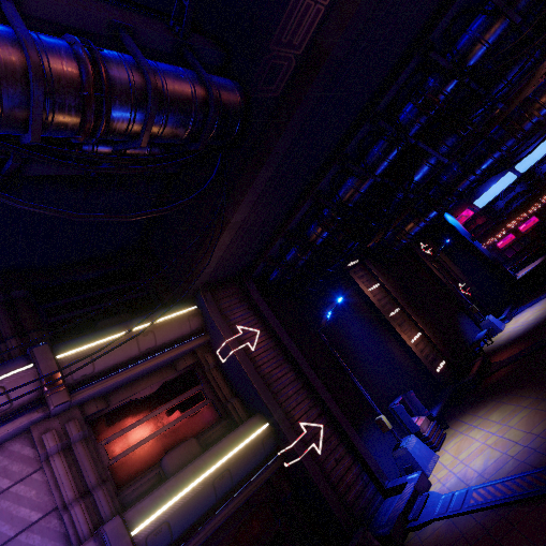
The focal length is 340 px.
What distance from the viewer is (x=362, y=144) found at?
415 inches

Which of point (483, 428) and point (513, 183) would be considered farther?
point (513, 183)

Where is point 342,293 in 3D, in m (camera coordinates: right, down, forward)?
(3.59, 0.98, 17.58)

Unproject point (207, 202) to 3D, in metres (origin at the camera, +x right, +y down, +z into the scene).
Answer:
(-2.03, -2.24, 10.64)

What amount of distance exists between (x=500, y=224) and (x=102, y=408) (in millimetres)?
53978

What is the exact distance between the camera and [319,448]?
1153 cm

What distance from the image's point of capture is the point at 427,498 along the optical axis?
993 centimetres

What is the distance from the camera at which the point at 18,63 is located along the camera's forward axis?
524 cm

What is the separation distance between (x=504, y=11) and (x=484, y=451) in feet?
38.3

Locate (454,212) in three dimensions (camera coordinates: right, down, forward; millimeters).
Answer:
(20496, -6875, 37807)

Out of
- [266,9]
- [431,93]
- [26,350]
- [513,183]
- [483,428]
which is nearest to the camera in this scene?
[266,9]

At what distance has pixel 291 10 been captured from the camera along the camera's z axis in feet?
23.6

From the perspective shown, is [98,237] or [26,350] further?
[98,237]

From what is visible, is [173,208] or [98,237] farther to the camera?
[98,237]

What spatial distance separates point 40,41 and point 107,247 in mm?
8479

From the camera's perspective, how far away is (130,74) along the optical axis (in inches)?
255

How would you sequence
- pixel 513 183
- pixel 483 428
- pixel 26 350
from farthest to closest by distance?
pixel 513 183 > pixel 483 428 > pixel 26 350

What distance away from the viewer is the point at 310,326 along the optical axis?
15008 millimetres

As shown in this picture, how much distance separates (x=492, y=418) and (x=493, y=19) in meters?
11.8

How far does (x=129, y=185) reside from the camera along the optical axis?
11.2 m

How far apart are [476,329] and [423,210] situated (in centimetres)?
913

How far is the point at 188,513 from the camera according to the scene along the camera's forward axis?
9040mm

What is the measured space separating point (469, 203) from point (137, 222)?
118 feet
